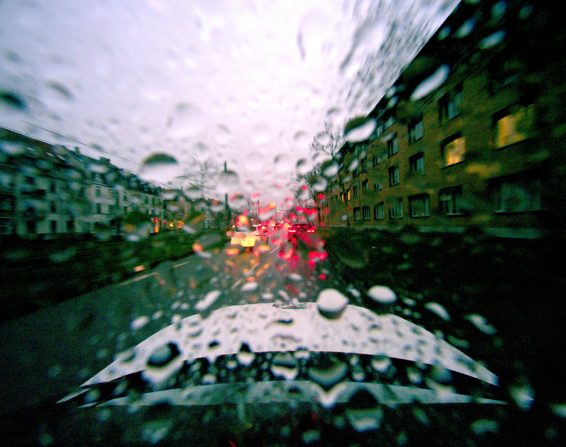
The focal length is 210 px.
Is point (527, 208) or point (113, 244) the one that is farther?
point (113, 244)

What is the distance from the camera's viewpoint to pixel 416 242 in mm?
10516

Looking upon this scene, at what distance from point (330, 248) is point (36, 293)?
10364 mm

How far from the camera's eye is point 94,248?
53.7 feet

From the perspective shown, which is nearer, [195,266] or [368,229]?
[195,266]

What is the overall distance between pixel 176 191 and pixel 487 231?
77.9ft

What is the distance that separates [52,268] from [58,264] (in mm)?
2374

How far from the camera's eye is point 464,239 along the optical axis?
11.4 meters

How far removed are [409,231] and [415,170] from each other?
5568mm

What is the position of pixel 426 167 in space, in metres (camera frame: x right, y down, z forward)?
(11.51, -4.49, 17.52)

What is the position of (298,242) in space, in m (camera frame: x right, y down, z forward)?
(0.72, 1.24, 13.23)

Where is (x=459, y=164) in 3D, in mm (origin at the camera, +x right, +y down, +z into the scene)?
(11585, -3825, 14191)

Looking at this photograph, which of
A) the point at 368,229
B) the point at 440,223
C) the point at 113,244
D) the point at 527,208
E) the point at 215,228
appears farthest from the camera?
the point at 215,228

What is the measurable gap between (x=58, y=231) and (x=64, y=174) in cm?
2971

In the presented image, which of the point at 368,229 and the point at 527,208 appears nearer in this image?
the point at 527,208

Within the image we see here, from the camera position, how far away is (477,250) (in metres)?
7.36

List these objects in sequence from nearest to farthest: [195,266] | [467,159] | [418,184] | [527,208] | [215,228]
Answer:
[195,266]
[527,208]
[467,159]
[418,184]
[215,228]

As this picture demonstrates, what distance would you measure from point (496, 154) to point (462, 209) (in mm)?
5877

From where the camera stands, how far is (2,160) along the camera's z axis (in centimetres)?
2949

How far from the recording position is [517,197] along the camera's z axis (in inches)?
449

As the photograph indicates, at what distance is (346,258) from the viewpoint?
8081mm

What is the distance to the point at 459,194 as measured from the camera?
582 inches

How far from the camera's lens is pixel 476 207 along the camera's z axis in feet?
43.1
